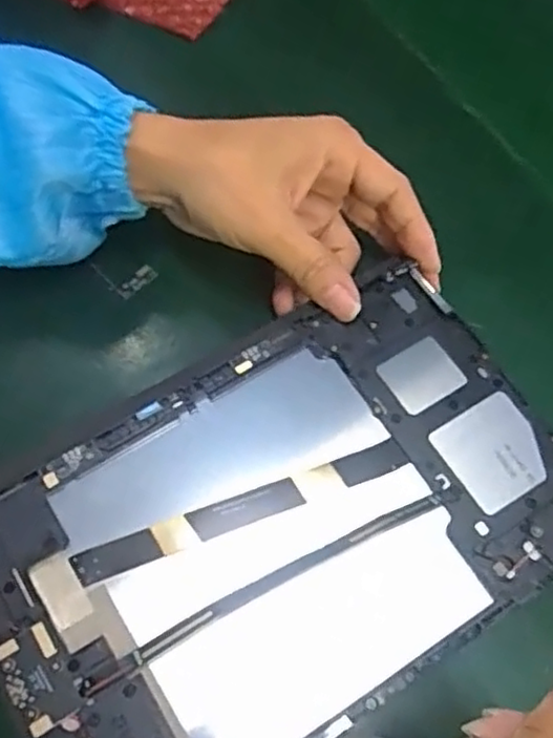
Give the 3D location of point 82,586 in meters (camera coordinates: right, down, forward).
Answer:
(-0.077, 0.086, 0.272)

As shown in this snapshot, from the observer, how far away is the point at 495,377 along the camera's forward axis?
31.6 centimetres

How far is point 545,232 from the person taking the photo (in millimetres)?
428

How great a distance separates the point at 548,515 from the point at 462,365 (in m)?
0.073

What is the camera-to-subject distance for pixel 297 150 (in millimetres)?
313

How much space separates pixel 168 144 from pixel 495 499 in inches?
7.98

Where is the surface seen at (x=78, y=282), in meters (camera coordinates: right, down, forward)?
(-0.100, -0.042, 0.355)

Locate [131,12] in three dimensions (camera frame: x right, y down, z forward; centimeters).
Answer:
(-8.7, -21.1, 43.7)

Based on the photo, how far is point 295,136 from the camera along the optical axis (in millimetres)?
316

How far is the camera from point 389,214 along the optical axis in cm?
33.1

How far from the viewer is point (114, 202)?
32.5 cm

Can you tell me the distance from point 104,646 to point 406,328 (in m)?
0.184

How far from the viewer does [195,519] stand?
0.284 meters

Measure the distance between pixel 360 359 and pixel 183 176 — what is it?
10.9 cm

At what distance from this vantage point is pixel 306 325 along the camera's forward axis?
0.323 metres

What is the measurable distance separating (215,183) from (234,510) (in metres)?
0.137

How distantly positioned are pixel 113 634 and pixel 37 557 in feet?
0.144

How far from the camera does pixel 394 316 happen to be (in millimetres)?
324
